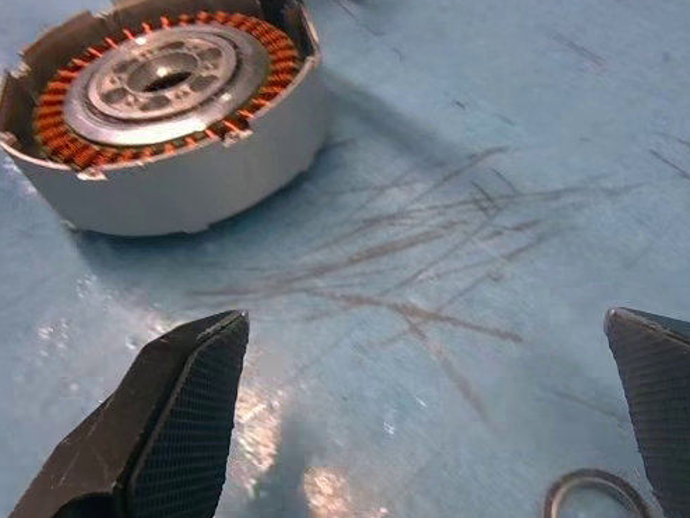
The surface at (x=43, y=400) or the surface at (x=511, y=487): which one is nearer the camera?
The surface at (x=511, y=487).
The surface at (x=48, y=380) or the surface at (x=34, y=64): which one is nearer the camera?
The surface at (x=48, y=380).
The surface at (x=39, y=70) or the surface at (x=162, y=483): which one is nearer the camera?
The surface at (x=162, y=483).
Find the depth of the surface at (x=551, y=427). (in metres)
0.118 m.
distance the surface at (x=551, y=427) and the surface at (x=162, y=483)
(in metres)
0.084 m.
